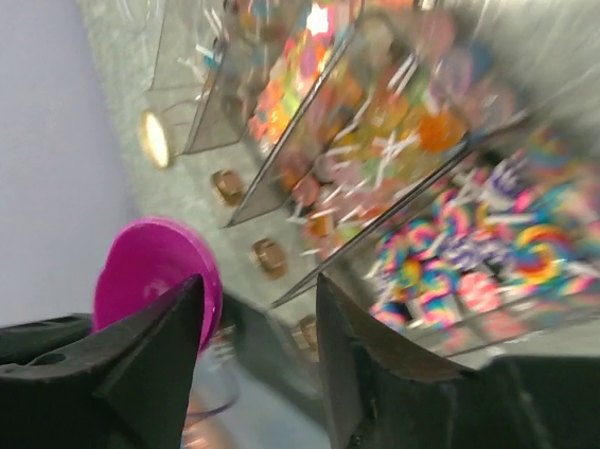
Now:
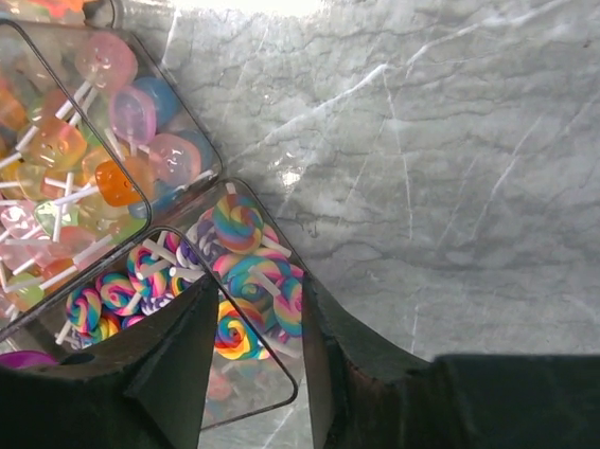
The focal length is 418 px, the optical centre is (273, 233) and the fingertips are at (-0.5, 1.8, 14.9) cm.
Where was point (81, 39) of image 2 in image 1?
[411, 22]
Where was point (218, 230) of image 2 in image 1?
[527, 160]
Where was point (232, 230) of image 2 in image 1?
[546, 159]
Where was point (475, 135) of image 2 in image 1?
out of view
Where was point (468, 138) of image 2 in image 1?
out of view
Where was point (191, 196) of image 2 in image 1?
[500, 137]
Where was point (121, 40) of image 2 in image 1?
[443, 16]
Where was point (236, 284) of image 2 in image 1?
[545, 210]
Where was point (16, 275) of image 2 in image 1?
[342, 223]
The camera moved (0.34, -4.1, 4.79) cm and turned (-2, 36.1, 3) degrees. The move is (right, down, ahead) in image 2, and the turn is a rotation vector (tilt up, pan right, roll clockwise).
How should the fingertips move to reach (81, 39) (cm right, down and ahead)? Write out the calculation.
Same point in image 1: (411, 22)
Lens distortion: too large to triangulate
Estimated depth ≈ 16.9 cm
Right of the camera = (x − centre x) × depth / focal length = (81 − 273) × 16.9 / 418 = -7.8 cm
Down from the camera = (y − centre y) × depth / focal length = (39 − 233) × 16.9 / 418 = -7.8 cm
From the fingertips = (right, down, depth) − fingertips = (-7.8, -7.8, 16.9) − (-0.5, 1.8, 14.9) = (-7.3, -9.6, 2.0) cm
Between the fingers? no
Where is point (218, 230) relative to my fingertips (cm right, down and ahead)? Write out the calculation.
Same point in image 1: (527, 160)
Lens distortion: small
Without the rotation = (527, 160) rotated by (2, -36.1, -3) degrees = (235, 151)
Parallax in y = 151 − 230 = -79 px
Pixels from centre = 151 − 233 = -82 px
Depth = (focal length × move down − pixels from centre × move ahead) / parallax = (418 × (-4.1) − (-82) × 4.79) / (-79) = (-1713.8 − (-392.78)) / (-79) = -1321.02 / (-79) = 16.7 cm
Right of the camera = (x − centre x) × depth / focal length = (218 − 273) × 16.7 / 418 = -2.2 cm
Down from the camera = (y − centre y) × depth / focal length = (230 − 233) × 16.7 / 418 = -0.1 cm
From the fingertips = (right, down, depth) − fingertips = (-2.2, -0.1, 16.7) − (-0.5, 1.8, 14.9) = (-1.7, -1.9, 1.8) cm
Between the fingers? no
